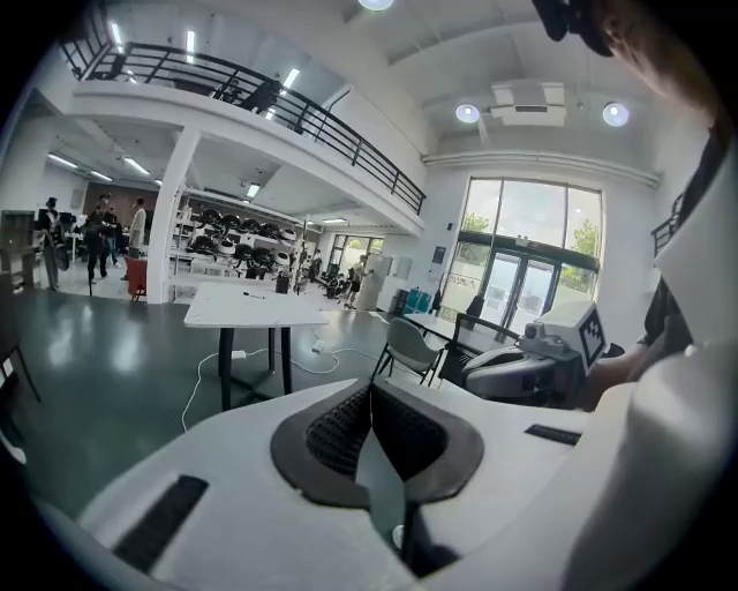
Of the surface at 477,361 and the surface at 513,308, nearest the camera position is the surface at 477,361.
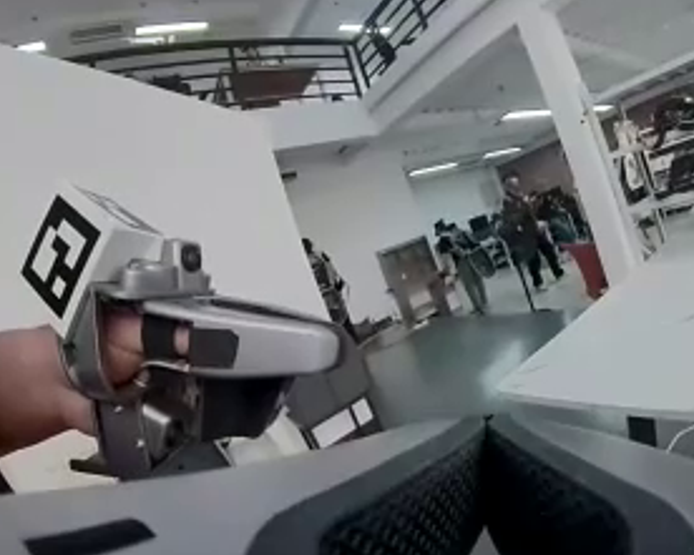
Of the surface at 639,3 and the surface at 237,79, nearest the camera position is the surface at 639,3.
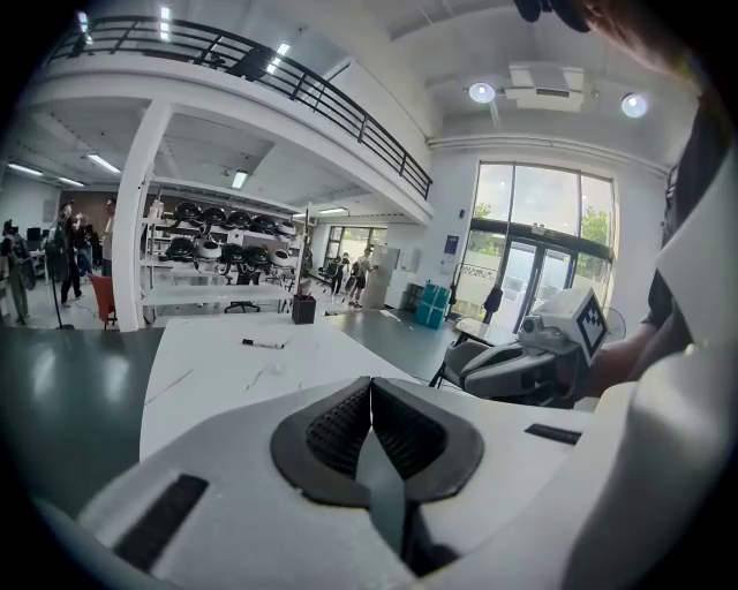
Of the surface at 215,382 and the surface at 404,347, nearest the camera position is the surface at 215,382.
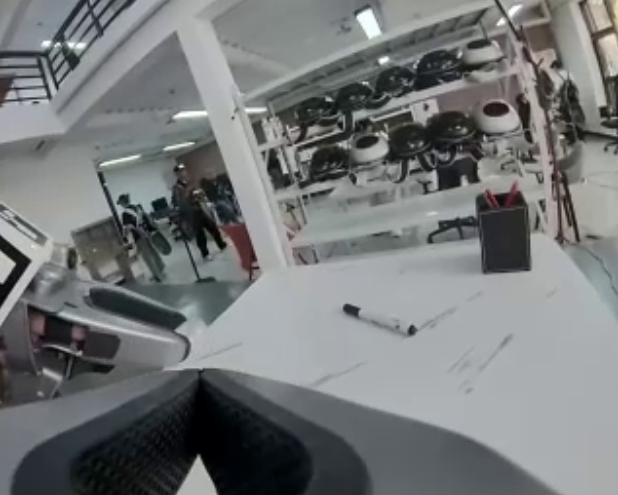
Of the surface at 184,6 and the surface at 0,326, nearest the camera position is the surface at 0,326.
